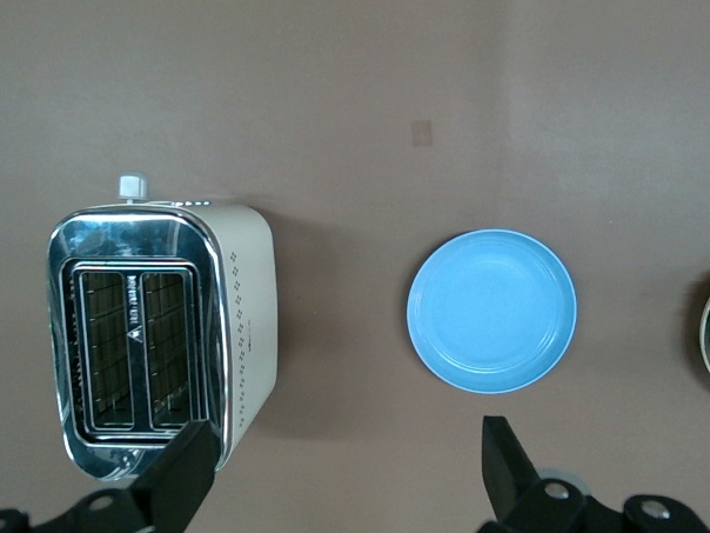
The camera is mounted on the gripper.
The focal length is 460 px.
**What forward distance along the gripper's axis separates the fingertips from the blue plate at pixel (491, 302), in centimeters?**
38.4 cm.

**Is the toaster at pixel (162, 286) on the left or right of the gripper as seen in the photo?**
Left.

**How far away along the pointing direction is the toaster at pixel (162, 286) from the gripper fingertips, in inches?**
9.2 in.

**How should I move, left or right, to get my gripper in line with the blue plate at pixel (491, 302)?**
Right.

